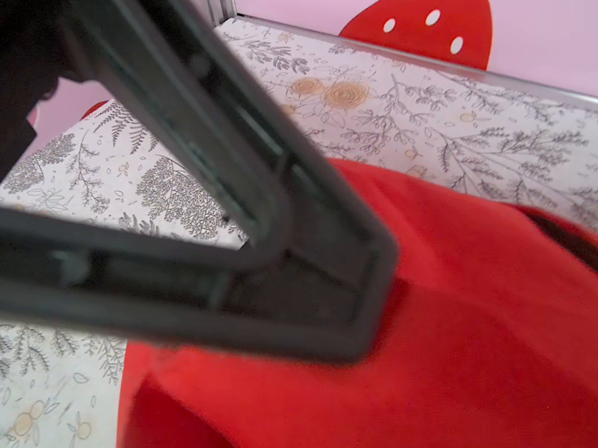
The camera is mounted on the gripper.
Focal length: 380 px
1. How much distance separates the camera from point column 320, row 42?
About 44.3 centimetres.
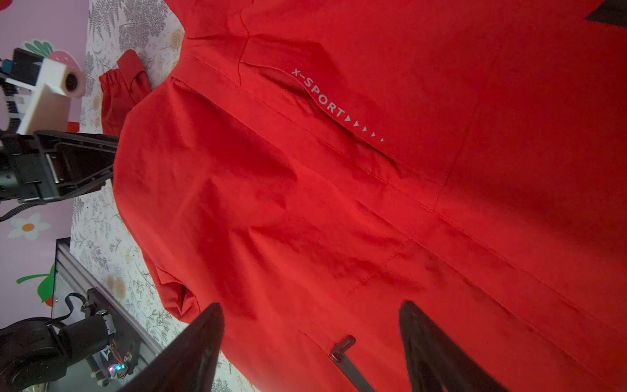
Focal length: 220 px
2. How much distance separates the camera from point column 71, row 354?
About 37.0 centimetres.
